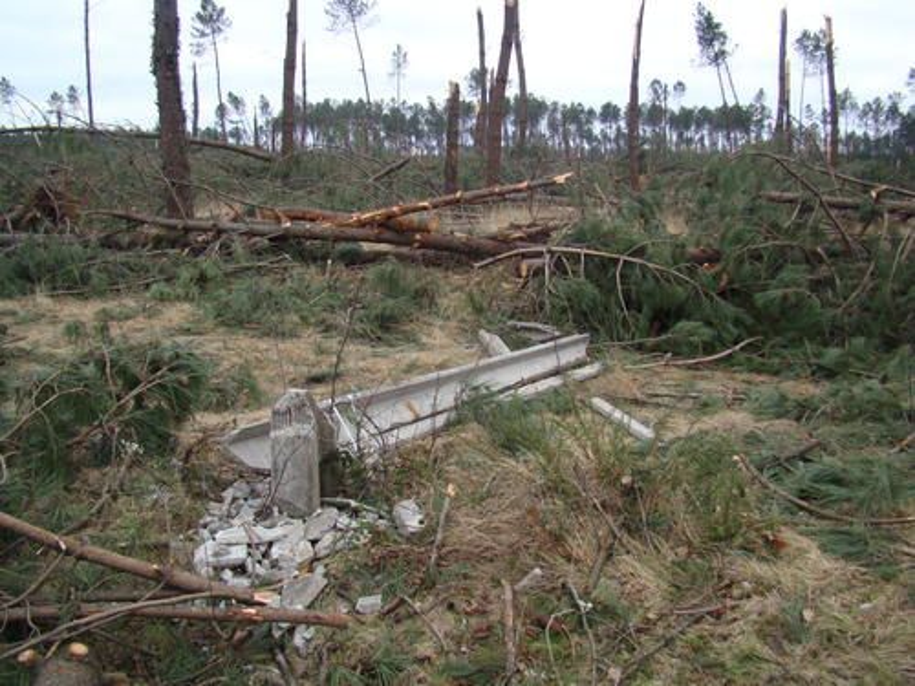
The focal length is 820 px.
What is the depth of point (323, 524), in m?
3.211
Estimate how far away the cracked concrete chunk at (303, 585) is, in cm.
281.2
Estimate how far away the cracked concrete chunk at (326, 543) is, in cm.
310.4
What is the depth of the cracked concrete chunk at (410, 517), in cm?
323.6
